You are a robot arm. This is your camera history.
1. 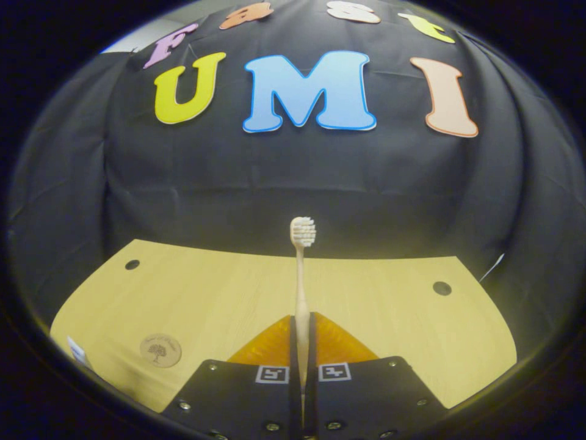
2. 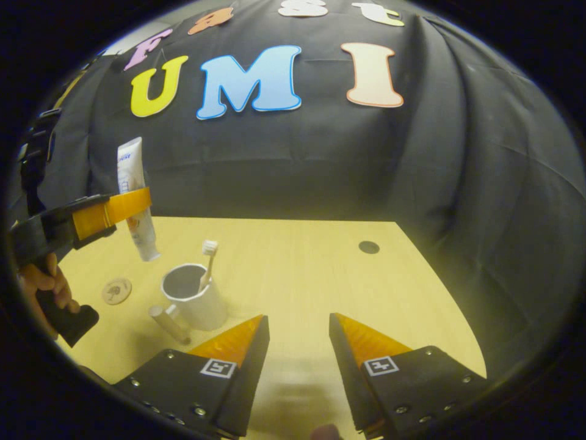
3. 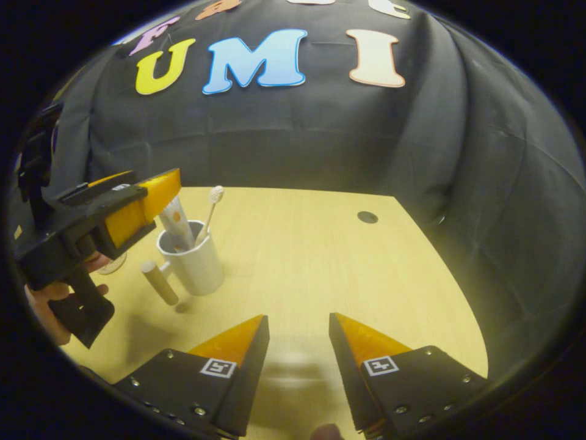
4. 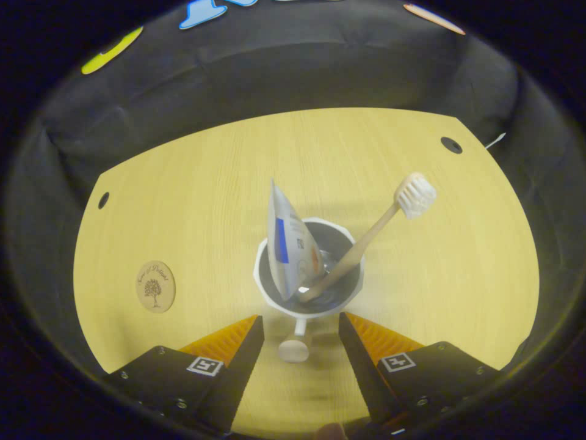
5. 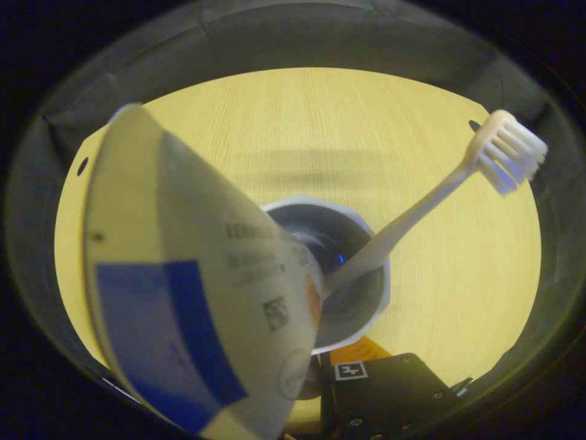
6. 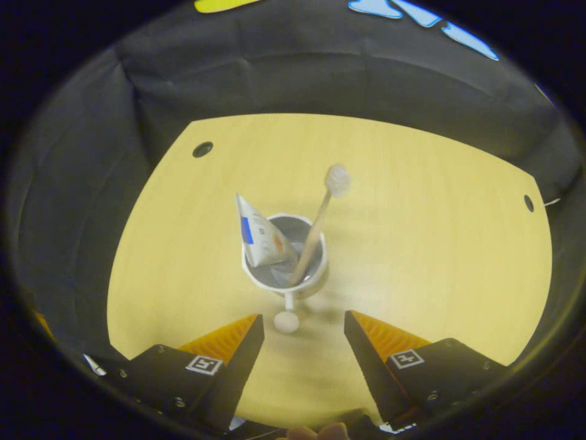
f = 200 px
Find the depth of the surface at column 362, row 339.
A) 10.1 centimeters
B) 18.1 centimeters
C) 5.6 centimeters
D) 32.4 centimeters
A

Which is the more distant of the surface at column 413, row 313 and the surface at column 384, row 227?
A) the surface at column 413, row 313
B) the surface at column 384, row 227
B

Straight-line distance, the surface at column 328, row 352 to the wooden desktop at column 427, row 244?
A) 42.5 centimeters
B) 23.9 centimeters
B

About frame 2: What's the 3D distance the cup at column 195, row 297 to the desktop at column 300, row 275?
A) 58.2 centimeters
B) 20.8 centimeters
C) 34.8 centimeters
B

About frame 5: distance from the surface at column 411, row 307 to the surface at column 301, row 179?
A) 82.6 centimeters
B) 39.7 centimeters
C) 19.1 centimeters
C

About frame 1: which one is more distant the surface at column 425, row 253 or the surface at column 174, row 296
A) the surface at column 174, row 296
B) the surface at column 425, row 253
B

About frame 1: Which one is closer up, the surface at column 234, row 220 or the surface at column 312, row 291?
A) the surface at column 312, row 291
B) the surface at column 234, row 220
A

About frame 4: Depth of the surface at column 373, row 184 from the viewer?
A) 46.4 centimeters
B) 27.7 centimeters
B

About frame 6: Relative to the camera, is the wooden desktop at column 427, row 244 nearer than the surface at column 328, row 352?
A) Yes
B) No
B

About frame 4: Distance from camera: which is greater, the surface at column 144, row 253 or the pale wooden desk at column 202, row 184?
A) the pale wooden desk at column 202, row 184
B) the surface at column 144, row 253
A

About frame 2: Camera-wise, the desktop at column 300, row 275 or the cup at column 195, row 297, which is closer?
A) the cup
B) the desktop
A

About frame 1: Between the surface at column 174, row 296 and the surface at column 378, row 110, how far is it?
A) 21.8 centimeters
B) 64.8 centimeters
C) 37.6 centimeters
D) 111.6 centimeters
B

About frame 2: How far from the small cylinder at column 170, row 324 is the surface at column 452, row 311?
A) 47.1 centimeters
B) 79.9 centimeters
A

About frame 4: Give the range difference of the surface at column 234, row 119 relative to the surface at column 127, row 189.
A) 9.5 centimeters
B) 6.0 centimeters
A

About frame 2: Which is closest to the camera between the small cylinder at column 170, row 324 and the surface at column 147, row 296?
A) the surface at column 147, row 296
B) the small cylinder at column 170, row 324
B

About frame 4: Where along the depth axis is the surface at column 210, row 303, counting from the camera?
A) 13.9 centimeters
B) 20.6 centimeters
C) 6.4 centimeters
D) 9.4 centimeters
B

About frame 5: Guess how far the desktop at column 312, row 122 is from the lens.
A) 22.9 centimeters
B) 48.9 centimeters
A

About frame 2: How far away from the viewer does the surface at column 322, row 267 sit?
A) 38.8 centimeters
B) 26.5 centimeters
A

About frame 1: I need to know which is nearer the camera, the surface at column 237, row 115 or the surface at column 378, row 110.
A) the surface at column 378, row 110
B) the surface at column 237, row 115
A

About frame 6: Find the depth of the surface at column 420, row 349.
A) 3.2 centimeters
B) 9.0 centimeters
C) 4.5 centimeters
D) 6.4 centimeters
D

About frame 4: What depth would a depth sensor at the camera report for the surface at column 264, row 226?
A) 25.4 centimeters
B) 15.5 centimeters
A

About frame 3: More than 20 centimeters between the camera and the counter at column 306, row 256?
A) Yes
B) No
A

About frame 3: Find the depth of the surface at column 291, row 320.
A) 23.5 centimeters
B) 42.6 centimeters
A

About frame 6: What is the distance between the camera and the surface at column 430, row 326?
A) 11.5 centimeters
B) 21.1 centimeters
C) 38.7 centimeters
B

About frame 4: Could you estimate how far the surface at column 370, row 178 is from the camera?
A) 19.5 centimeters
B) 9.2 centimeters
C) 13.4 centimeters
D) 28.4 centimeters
D

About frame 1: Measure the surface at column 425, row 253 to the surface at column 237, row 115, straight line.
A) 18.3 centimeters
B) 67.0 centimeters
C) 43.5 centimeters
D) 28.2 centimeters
B

